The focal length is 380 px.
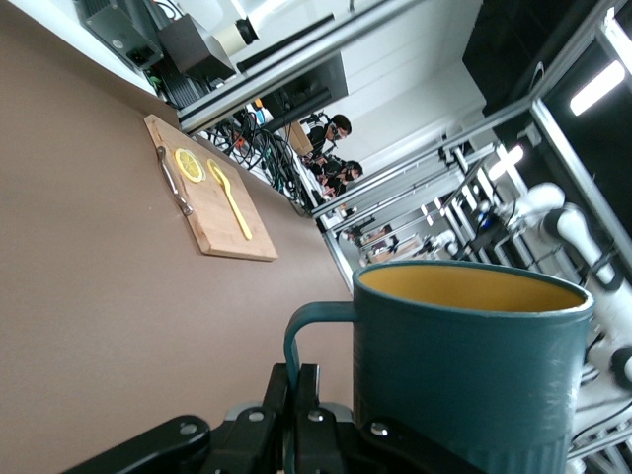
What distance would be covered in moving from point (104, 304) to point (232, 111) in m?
0.486

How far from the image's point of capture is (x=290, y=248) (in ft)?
3.659

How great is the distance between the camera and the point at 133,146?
1.689 feet

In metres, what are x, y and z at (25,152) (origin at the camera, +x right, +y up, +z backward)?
(-0.252, 0.076, -0.325)

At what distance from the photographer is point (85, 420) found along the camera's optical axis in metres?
0.258

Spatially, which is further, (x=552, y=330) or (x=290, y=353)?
(x=290, y=353)

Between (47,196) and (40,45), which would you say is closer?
(47,196)

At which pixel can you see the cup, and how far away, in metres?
(469, 366), 0.103 metres

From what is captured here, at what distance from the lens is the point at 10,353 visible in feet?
0.766

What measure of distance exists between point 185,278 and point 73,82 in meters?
0.269

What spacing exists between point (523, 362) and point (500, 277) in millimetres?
63

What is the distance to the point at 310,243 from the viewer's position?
4.876ft

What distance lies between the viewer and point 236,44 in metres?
1.030

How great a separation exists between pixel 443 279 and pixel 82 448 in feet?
0.825

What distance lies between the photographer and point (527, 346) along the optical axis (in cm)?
10.0

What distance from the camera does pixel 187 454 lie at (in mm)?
105

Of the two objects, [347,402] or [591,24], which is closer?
[347,402]

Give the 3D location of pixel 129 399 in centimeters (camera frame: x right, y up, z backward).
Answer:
(-15.0, -12.6, -30.1)
